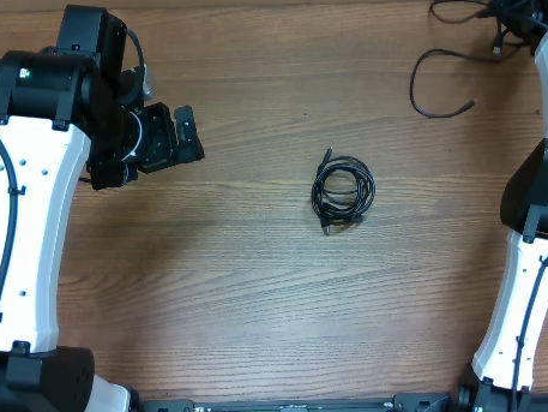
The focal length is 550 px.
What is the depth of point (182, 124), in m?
0.617
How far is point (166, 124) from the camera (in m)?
0.600
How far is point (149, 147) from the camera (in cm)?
60.0
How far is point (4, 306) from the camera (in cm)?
39.9
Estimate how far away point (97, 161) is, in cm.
61.8
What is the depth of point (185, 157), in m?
0.607
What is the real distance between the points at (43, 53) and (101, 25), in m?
0.079
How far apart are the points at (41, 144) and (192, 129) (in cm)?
21.2
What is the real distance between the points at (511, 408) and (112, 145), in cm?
56.9
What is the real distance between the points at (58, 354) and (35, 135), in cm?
16.9
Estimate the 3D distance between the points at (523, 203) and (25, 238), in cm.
52.7
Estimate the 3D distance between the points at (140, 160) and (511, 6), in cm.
62.9
